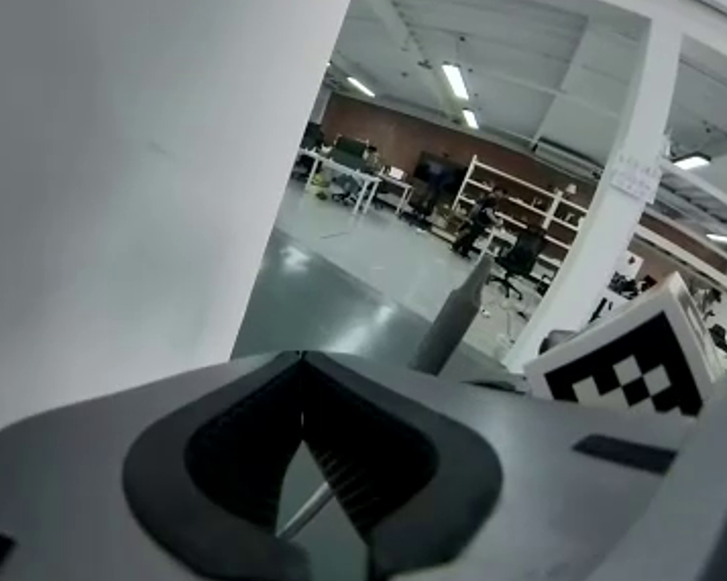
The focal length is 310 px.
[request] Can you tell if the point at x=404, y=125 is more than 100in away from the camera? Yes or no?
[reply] yes
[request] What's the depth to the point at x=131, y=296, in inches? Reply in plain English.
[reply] Relative to the camera, the point at x=131, y=296 sits at a depth of 9.1in.
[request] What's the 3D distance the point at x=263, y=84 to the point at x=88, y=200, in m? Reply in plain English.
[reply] A string stretched from the point at x=263, y=84 to the point at x=88, y=200 would measure 0.179m.
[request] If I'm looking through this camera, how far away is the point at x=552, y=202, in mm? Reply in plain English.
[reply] From the viewpoint of this photo, the point at x=552, y=202 is 5308mm away.
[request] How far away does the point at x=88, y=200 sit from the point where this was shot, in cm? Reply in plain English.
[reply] From where the picture was taken, the point at x=88, y=200 is about 15.0cm away.
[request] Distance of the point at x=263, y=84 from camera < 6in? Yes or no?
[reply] no
